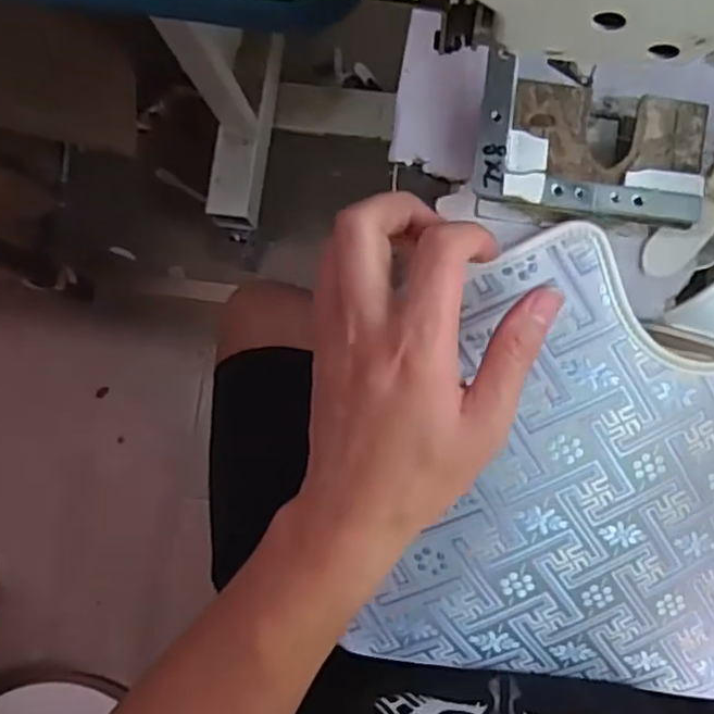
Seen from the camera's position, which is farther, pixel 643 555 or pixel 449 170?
pixel 643 555

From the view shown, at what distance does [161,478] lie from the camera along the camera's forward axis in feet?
4.042

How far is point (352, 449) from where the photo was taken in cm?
30.4

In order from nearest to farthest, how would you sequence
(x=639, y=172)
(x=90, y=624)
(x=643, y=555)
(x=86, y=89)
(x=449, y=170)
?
(x=639, y=172) < (x=449, y=170) < (x=643, y=555) < (x=86, y=89) < (x=90, y=624)

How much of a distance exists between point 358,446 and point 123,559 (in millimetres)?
1048

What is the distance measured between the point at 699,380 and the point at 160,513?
3.450ft

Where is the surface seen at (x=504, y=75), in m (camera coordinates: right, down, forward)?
(0.068, -0.125, 0.322)

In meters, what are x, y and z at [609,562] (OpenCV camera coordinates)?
(0.142, 0.116, 0.378)

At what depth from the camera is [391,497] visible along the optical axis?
0.298 meters

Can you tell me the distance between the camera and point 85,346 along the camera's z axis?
1252mm

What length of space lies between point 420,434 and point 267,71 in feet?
3.049

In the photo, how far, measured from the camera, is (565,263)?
1.092ft

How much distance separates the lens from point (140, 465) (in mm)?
1236

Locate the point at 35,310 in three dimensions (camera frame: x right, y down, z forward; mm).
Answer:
(-515, -70, 1257)

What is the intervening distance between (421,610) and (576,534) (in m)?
0.098

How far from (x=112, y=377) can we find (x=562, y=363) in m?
1.023

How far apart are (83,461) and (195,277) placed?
14.07 inches

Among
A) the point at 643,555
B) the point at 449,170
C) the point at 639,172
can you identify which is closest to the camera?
the point at 639,172

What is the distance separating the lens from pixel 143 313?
1.232 metres

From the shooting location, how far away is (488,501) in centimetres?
37.0

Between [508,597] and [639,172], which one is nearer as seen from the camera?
[639,172]

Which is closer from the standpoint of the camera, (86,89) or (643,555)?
(643,555)

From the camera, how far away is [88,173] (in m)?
1.205
